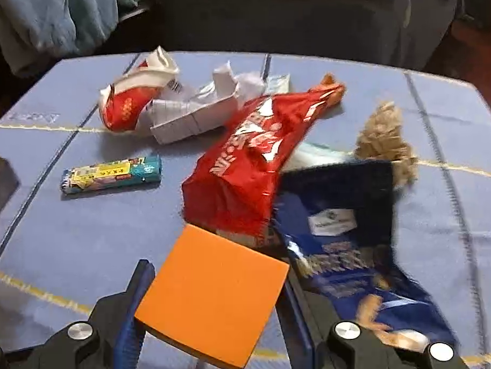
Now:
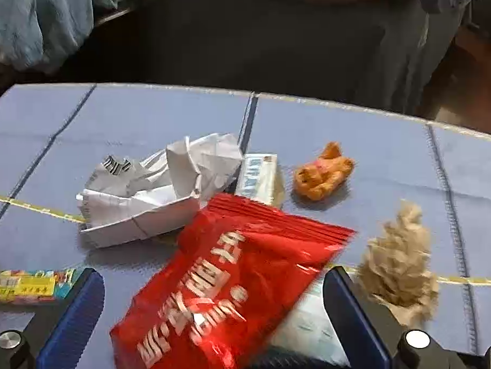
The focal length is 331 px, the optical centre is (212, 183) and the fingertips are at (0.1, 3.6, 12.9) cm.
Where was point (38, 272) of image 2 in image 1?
[114, 161]
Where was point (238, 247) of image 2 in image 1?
[272, 104]
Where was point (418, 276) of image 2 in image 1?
[396, 138]
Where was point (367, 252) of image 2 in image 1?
[359, 134]
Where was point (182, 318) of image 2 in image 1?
[242, 139]
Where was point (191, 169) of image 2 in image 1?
[231, 80]
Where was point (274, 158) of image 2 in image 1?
[288, 76]
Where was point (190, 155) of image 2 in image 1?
[231, 72]
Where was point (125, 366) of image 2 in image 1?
[194, 206]
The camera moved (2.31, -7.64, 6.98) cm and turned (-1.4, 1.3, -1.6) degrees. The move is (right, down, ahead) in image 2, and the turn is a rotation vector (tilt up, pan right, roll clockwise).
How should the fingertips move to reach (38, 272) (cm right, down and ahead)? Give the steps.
In image 1: (114, 161)
Lens distortion: too large to triangulate
Estimated depth ≈ 16.9 cm
Right of the camera ≈ -10.1 cm
Down from the camera ≈ 5.2 cm
Offset = (right, down, depth) - fingertips = (-10.1, 5.2, 16.9) - (0.1, 3.6, 12.9) = (-10.2, 1.6, 4.0) cm
Between the fingers? no
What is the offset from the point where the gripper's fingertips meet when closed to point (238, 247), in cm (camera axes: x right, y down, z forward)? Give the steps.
In image 1: (272, 104)
Lens distortion: small
Corrected for the turn = (272, 104) rotated by (1.4, -1.3, 1.6) degrees = (267, 97)
Parallax in y = 97 - 247 = -150 px
Pixels from centre = 97 - 183 = -86 px
Depth = (focal length × move down - pixels from centre × move ahead) / parallax = (331 × (-7.64) - (-86) × 6.98) / (-150) = (-2528.84 - (-600.28)) / (-150) = -1928.56 / (-150) = 12.9 cm
Right of the camera = (x - centre x) × depth / focal length = (238 - 212) × 12.9 / 331 = 1.0 cm
Down from the camera = (y - centre y) × depth / focal length = (247 - 183) × 12.9 / 331 = 2.5 cm
Offset = (right, down, depth) - fingertips = (1.0, 2.5, 12.9) - (0.1, 3.6, 12.9) = (0.9, -1.1, 0.0) cm
Between the fingers? maybe
